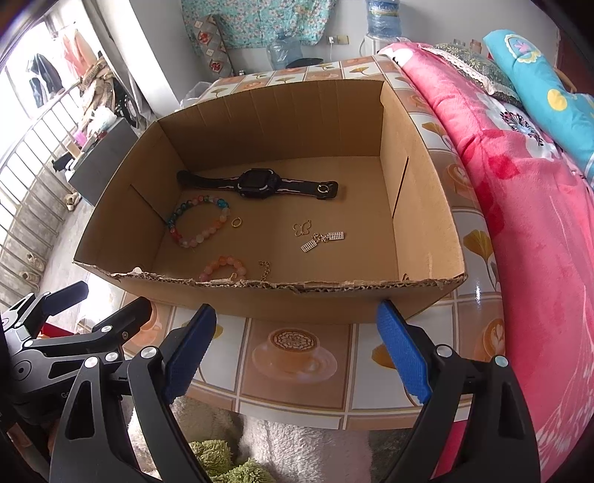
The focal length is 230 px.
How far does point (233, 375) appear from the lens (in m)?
0.18

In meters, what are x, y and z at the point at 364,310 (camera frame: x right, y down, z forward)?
(0.044, 0.041, 0.135)

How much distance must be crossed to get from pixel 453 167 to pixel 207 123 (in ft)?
1.07

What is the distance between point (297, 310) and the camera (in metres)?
0.14

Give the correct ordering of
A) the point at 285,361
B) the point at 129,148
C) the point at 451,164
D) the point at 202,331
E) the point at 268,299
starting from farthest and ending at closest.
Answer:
1. the point at 129,148
2. the point at 451,164
3. the point at 285,361
4. the point at 268,299
5. the point at 202,331

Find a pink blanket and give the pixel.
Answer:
[520, 208]

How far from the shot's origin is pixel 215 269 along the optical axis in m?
0.24

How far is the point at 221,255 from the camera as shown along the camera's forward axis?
246 mm

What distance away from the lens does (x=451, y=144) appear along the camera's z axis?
0.26 meters

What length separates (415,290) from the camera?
9.3cm

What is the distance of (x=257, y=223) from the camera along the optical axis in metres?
0.26

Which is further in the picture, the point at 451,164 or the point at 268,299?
the point at 451,164

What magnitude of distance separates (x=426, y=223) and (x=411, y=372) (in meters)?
0.10

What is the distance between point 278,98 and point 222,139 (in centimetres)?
9.9

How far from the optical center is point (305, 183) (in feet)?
0.87

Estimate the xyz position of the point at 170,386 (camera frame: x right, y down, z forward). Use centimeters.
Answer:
(-4.2, 4.8, 5.8)

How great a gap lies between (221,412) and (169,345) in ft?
0.73

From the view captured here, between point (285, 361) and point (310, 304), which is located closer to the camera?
point (310, 304)
